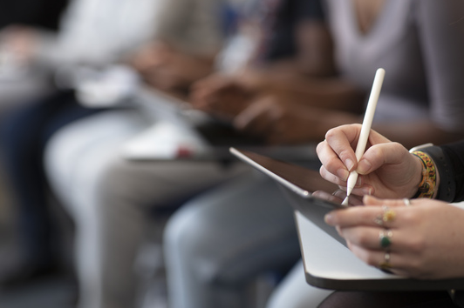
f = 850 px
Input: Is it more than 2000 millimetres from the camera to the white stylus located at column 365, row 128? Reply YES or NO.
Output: NO.
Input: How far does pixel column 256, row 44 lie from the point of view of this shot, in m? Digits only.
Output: 2.373
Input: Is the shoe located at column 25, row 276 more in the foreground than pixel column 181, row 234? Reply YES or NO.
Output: NO.
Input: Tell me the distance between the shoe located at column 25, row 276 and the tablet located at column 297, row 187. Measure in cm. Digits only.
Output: 197.5
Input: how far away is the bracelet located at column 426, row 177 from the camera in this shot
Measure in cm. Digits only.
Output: 102.9
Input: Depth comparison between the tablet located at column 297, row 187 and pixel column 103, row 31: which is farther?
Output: pixel column 103, row 31
